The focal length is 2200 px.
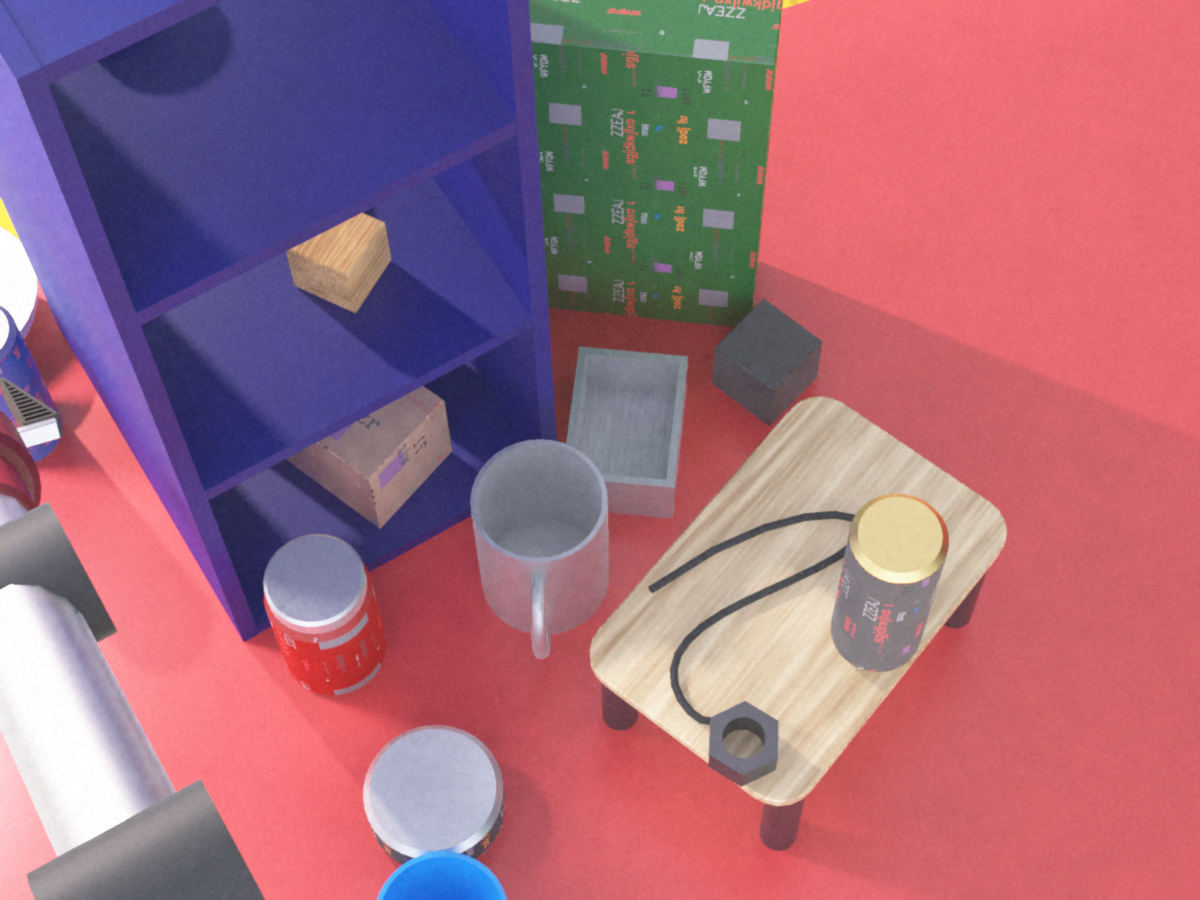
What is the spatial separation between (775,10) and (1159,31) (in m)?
0.480

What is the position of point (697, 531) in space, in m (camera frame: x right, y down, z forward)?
(0.059, 0.049, 1.319)

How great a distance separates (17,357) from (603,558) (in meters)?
0.388

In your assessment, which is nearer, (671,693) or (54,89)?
(54,89)

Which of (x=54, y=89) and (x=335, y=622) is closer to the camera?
(x=54, y=89)

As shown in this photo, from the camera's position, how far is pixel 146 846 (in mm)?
863

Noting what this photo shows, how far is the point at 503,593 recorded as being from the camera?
1.373m

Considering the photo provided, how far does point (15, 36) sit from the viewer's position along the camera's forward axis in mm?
900

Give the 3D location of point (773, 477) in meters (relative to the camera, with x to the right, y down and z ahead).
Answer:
(0.105, 0.017, 1.335)

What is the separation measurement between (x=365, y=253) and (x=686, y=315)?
0.317 metres

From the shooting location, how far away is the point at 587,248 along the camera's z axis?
1.452 metres

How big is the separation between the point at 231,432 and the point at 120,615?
0.754 ft

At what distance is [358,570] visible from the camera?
131.2 cm

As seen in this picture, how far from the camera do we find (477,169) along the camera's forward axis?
48.38 inches

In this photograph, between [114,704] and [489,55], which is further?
[489,55]

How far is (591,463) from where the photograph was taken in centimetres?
134.4

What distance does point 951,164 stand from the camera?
157.8cm
